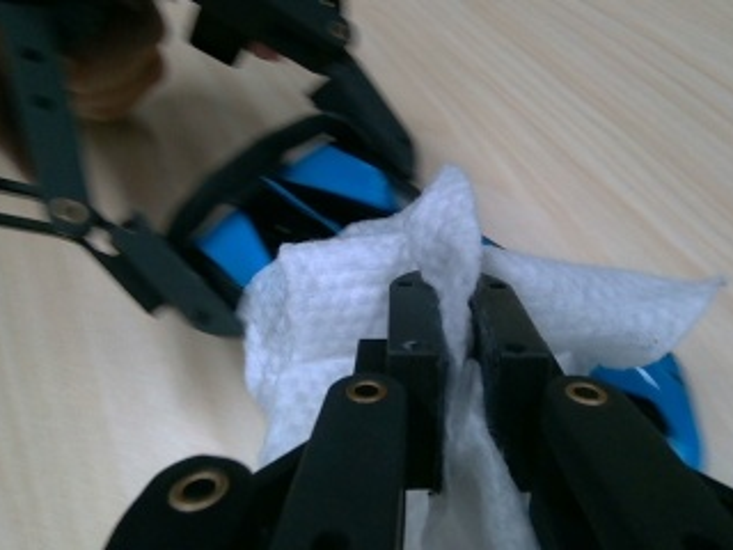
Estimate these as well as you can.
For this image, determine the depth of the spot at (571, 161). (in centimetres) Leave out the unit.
19
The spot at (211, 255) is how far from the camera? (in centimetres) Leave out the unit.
14
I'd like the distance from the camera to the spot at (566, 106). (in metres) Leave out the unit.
0.20
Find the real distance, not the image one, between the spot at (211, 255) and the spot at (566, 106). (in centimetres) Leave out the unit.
15
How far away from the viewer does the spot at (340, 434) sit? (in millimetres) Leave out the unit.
61
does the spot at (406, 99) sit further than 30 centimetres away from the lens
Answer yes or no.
No.
